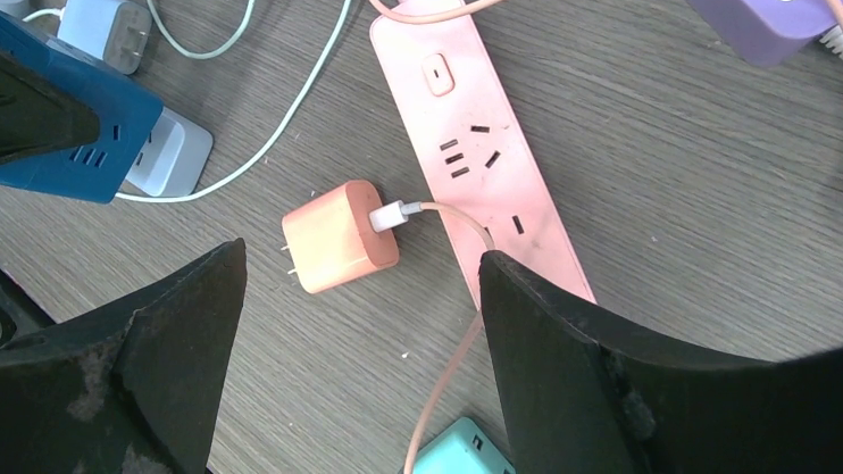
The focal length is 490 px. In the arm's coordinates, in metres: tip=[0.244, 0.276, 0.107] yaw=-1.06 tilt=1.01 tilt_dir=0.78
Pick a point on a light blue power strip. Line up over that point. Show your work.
Light blue power strip: pixel (459, 451)
Spot straight below the gripper: (440, 251)
Error right in the picture ~ 0.013 m
Error up in the picture ~ -0.083 m
Picture right, in the arm's axes = (cos(yaw), sin(yaw)) = (cos(-1.06), sin(-1.06)) = (0.489, -0.872)
Picture up, in the arm's axes = (-sin(yaw), cos(yaw)) = (0.872, 0.489)
Move = error right * picture right + error up * picture up = 0.013 * (0.489, -0.872) + (-0.083) * (0.872, 0.489) = (-0.066, -0.052) m
Target = tip + move = (0.244, 0.276) + (-0.066, -0.052) = (0.178, 0.224) m
Length of the move = sqrt((-0.066)**2 + (-0.052)**2) = 0.084 m
Lined up before moving (within 0.02 m)? 0.084 >= 0.02, so no
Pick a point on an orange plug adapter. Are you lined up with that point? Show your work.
Orange plug adapter: pixel (339, 249)
Spot straight below the gripper: (440, 251)
Error right in the picture ~ -0.038 m
Error up in the picture ~ 0.001 m
Picture right, in the arm's axes = (cos(yaw), sin(yaw)) = (cos(-1.06), sin(-1.06)) = (0.489, -0.872)
Picture up, in the arm's axes = (-sin(yaw), cos(yaw)) = (0.872, 0.489)
Move = error right * picture right + error up * picture up = -0.038 * (0.489, -0.872) + 0.001 * (0.872, 0.489) = (-0.018, 0.034) m
Target = tip + move = (0.244, 0.276) + (-0.018, 0.034) = (0.226, 0.310) m
Length of the move = sqrt((-0.018)**2 + 0.034**2) = 0.038 m
Lined up (within 0.02 m)? 0.038 >= 0.02, so no
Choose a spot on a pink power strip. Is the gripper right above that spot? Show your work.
Pink power strip: pixel (476, 160)
Spot straight below the gripper: (440, 251)
Error right in the picture ~ 0.022 m
Error up in the picture ~ 0.038 m
Picture right, in the arm's axes = (cos(yaw), sin(yaw)) = (cos(-1.06), sin(-1.06)) = (0.489, -0.872)
Picture up, in the arm's axes = (-sin(yaw), cos(yaw)) = (0.872, 0.489)
Move = error right * picture right + error up * picture up = 0.022 * (0.489, -0.872) + 0.038 * (0.872, 0.489) = (0.044, -0.001) m
Target = tip + move = (0.244, 0.276) + (0.044, -0.001) = (0.288, 0.275) m
Length of the move = sqrt(0.044**2 + (-0.001)**2) = 0.044 m
Lined up (within 0.02 m)? 0.044 >= 0.02, so no
